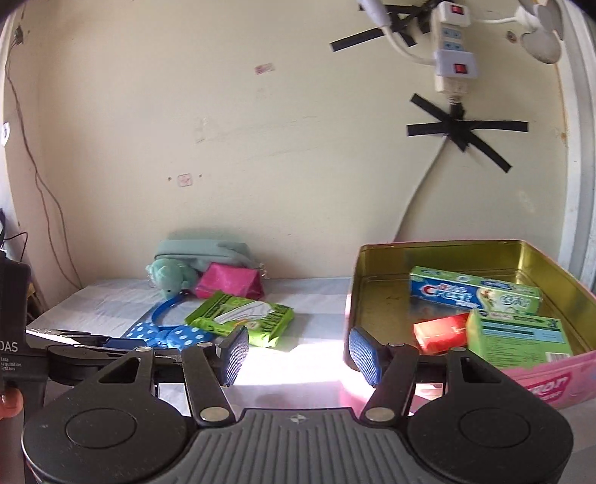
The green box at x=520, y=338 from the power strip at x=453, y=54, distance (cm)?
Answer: 36.6 cm
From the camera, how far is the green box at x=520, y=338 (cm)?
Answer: 18.6 cm
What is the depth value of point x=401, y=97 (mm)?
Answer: 378 mm
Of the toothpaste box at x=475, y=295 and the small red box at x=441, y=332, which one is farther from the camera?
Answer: The toothpaste box
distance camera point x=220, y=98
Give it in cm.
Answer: 43.8 cm
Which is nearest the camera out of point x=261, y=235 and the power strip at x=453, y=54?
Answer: The power strip at x=453, y=54
